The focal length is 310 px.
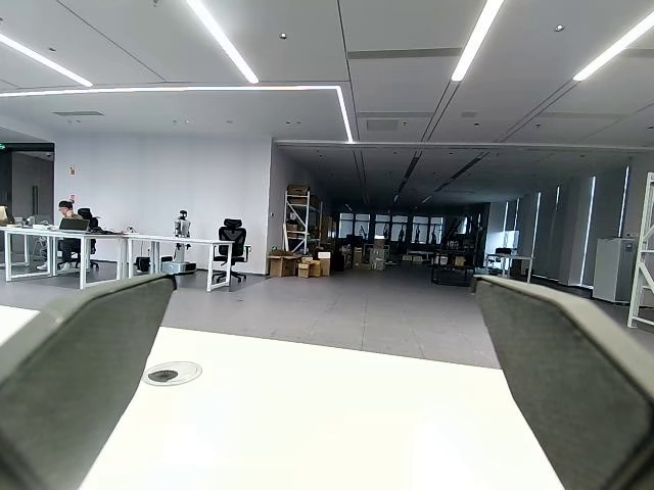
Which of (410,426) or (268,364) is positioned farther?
(268,364)

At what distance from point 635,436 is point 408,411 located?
0.286 metres

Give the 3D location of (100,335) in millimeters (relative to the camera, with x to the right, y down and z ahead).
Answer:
(-45, 14, 62)

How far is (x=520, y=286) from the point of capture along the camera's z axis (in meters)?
0.075

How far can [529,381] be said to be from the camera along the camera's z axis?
0.070 metres

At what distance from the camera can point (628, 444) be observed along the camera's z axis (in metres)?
0.046

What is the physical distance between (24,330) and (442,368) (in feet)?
1.429

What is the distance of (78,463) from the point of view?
55 mm

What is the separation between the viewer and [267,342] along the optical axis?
46.3 centimetres

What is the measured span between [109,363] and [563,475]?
9.4 centimetres

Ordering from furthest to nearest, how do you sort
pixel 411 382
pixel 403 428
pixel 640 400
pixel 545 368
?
pixel 411 382
pixel 403 428
pixel 545 368
pixel 640 400

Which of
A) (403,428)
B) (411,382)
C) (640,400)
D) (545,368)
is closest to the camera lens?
(640,400)

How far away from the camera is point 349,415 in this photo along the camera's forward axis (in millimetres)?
291

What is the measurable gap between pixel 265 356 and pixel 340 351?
0.108 metres

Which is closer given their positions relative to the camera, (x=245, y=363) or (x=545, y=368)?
(x=545, y=368)

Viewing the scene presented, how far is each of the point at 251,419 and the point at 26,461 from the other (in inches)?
10.07

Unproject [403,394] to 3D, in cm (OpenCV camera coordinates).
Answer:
(8.4, 14.3, 33.7)

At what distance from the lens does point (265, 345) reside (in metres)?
0.454

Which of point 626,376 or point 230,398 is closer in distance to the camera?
point 626,376

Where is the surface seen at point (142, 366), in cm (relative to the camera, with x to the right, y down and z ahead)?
(-4.9, 2.8, 8.3)

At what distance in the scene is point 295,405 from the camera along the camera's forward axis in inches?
11.86

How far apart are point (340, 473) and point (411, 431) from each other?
82 millimetres

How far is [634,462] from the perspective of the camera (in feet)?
0.147
